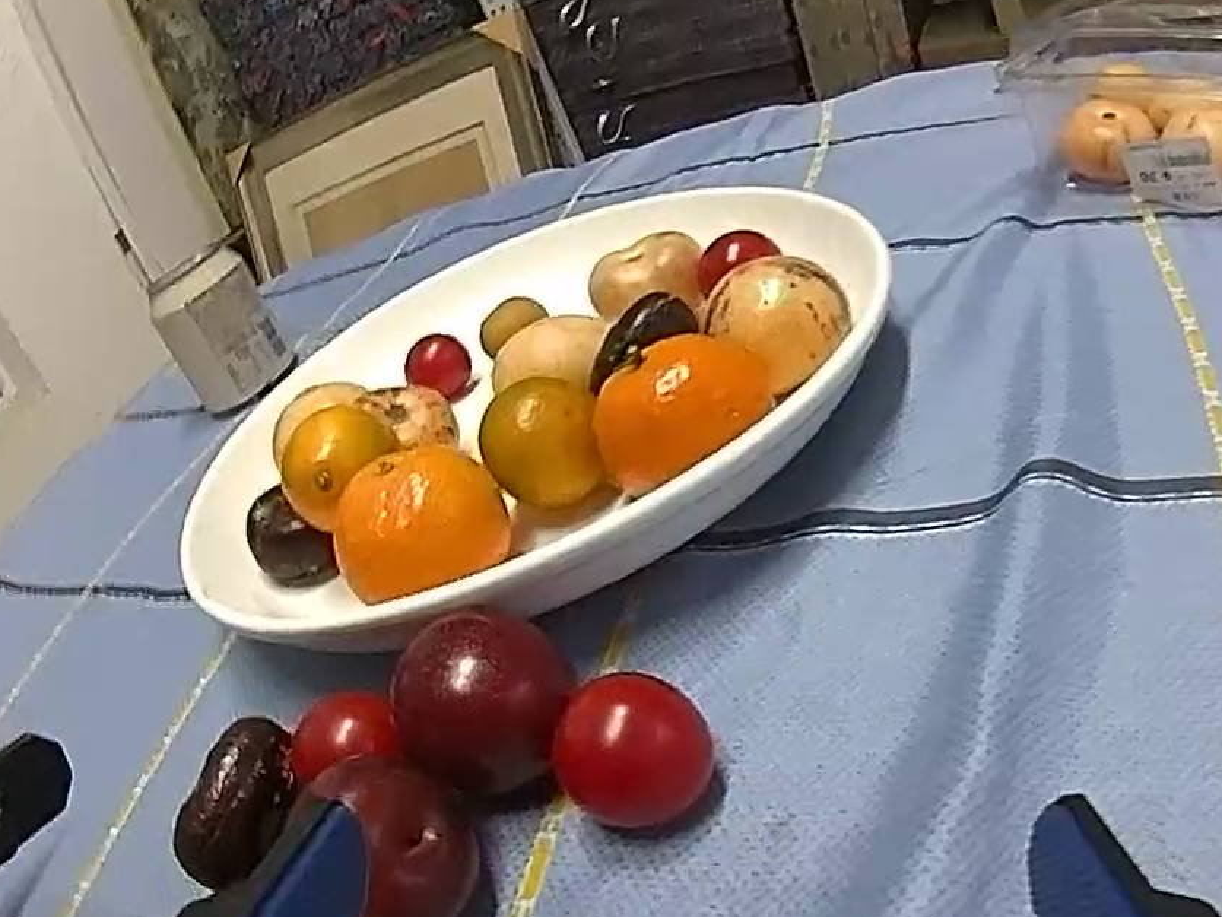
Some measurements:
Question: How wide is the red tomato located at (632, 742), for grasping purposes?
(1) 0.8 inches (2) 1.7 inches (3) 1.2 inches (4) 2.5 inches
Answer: (3)

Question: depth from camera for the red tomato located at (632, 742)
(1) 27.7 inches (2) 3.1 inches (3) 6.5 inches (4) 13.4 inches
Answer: (3)

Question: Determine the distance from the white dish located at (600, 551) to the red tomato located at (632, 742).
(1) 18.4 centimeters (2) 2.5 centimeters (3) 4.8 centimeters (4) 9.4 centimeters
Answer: (3)

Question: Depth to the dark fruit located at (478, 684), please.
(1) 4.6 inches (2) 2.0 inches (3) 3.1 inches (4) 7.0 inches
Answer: (4)

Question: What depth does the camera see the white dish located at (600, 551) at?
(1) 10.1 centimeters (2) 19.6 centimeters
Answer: (2)

